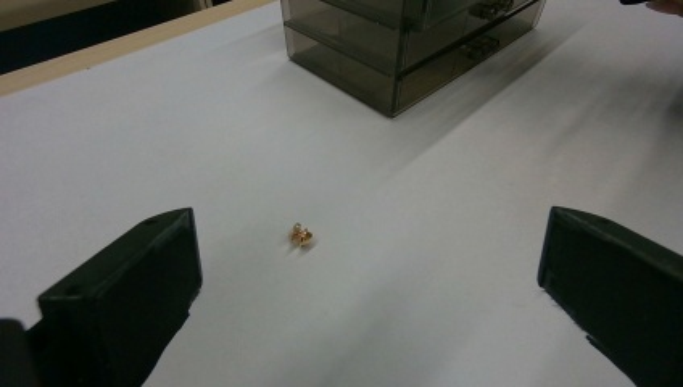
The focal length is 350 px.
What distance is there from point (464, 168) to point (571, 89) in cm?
15.1

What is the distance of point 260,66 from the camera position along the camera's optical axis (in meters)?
0.332

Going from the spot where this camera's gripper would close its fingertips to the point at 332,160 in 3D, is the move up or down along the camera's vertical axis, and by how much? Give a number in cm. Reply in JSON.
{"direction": "up", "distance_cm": 3.1}

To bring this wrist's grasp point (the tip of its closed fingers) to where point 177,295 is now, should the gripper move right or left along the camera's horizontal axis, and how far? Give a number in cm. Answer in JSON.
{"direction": "left", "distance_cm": 4.5}

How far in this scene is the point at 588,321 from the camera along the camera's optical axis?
76 millimetres

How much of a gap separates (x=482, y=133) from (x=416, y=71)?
0.068 meters

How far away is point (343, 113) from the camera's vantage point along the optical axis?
283 mm

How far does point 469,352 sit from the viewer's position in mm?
162

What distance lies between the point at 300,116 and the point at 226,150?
64 millimetres

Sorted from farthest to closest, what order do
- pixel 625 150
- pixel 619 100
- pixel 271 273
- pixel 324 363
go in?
pixel 619 100, pixel 625 150, pixel 271 273, pixel 324 363

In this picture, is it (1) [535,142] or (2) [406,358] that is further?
(1) [535,142]

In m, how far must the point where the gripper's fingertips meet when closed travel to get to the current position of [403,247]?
0.093

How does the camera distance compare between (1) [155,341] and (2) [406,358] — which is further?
(2) [406,358]

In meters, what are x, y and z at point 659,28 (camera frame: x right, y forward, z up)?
(0.349, 0.382, 0.182)

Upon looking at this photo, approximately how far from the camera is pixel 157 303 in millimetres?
69

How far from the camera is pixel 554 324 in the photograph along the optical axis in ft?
0.556

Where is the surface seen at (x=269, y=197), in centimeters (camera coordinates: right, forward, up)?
(-4.6, 22.6, -0.2)

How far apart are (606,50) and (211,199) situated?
400 millimetres

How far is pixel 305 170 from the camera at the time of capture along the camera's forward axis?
241 mm

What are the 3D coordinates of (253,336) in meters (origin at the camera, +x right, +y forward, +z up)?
(-0.042, 0.167, -0.068)

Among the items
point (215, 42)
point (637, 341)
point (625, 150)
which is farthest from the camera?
point (215, 42)

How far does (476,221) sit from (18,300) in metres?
0.253

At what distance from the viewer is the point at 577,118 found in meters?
0.277

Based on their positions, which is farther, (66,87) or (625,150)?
(66,87)

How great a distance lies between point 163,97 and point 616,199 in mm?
349

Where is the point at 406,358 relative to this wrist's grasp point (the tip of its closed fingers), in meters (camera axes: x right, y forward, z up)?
(0.020, 0.047, -0.068)

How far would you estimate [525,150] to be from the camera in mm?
253
